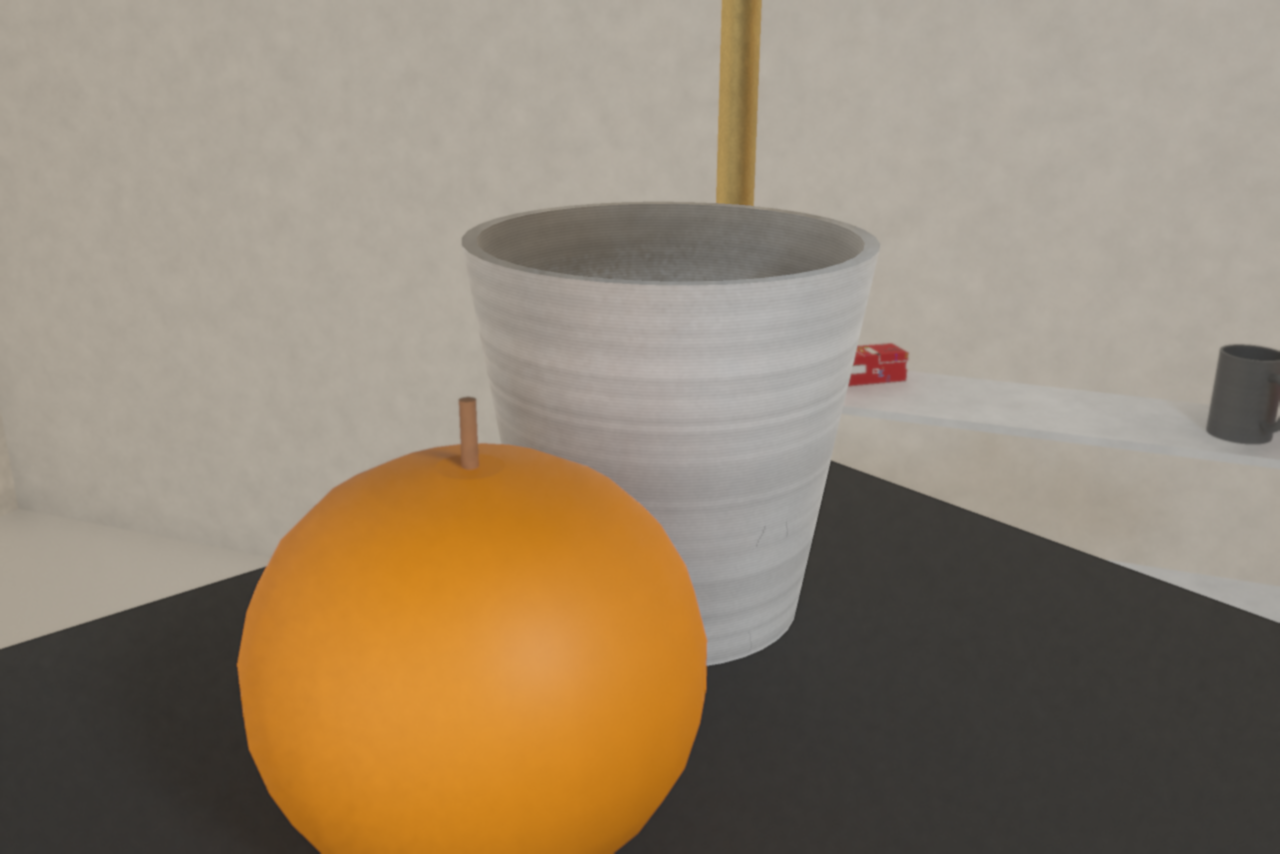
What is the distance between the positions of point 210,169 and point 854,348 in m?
2.987

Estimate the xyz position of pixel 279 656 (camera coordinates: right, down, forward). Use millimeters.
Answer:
(-48, 30, 164)

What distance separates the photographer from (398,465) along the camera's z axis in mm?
183

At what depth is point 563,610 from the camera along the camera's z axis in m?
0.161

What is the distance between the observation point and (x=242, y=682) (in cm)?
17.4

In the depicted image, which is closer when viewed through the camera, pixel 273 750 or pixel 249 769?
pixel 273 750

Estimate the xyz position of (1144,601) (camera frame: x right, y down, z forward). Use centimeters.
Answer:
(11.3, 3.9, 27.8)

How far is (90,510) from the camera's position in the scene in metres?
3.480

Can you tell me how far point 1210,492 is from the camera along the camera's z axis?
2.380 m

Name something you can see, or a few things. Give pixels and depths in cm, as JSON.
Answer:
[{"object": "cup", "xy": [683, 375], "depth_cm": 21.8}]

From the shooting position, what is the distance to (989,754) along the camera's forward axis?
22.3 cm

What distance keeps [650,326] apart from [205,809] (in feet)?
0.361

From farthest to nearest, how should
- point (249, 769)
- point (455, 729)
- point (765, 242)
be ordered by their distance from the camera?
point (765, 242) → point (249, 769) → point (455, 729)

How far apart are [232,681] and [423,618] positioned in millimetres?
104

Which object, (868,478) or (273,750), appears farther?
(868,478)

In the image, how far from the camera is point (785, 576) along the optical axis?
25.2 cm

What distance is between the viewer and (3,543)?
3.364 meters

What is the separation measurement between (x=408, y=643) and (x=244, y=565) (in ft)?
10.730
